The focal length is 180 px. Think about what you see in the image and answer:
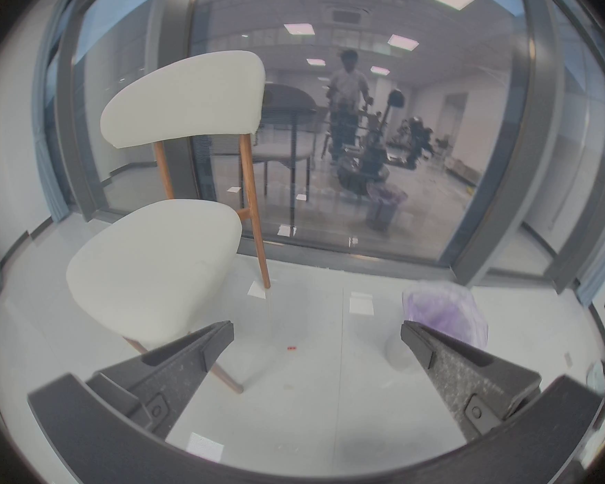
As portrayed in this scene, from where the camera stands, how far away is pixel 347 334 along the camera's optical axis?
62.2cm

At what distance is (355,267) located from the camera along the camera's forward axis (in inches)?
33.60

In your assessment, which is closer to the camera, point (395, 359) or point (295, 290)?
point (395, 359)

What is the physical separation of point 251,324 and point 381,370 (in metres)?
0.50

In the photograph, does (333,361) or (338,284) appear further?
(338,284)

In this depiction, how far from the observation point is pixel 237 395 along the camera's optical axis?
442 mm

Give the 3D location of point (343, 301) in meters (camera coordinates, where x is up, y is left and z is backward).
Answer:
(-0.258, -0.176, -0.744)

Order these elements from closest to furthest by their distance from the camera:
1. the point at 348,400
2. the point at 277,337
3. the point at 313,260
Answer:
the point at 348,400 → the point at 277,337 → the point at 313,260

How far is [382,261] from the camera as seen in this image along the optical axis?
89.9 centimetres

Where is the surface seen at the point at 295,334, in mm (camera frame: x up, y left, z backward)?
(-342, 27, -621)

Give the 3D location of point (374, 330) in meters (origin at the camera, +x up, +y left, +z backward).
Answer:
(-0.352, -0.282, -0.637)

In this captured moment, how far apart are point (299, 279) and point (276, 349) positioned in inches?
13.18

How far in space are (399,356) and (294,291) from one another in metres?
0.49

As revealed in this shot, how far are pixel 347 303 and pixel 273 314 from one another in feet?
1.02

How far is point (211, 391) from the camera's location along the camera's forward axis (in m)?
0.44

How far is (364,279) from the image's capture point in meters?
0.85

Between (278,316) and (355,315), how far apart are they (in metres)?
0.31

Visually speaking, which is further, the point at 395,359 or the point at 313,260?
the point at 313,260

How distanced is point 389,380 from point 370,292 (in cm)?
39.3

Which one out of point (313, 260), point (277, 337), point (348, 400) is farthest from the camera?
point (313, 260)

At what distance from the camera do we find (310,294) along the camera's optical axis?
764mm

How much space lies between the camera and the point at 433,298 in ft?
1.50

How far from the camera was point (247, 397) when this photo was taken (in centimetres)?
44.2
